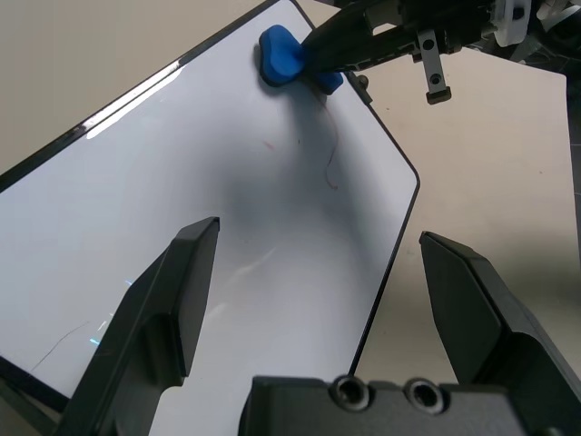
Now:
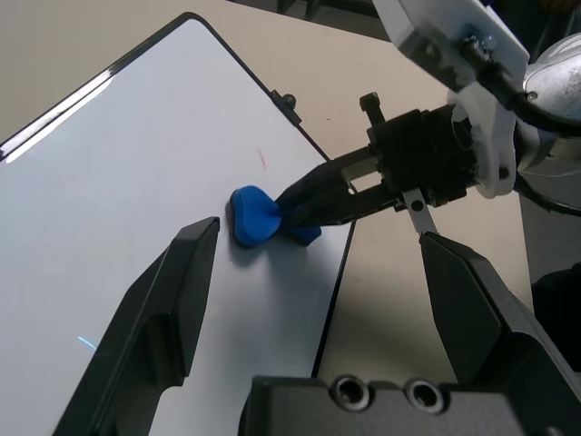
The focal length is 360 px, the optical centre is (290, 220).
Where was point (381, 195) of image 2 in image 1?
moved
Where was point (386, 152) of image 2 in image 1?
moved
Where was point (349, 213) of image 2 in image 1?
moved
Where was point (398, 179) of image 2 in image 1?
moved
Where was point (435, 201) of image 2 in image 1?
moved
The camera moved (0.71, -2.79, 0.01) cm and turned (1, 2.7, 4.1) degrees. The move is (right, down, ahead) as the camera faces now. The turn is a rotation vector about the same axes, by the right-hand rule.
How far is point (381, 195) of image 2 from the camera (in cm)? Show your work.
In image 1: it moved, so can't triangulate
Estimated depth ~ 22.9 cm
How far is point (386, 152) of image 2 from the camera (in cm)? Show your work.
In image 1: it moved, so can't triangulate
Estimated depth ~ 21.6 cm
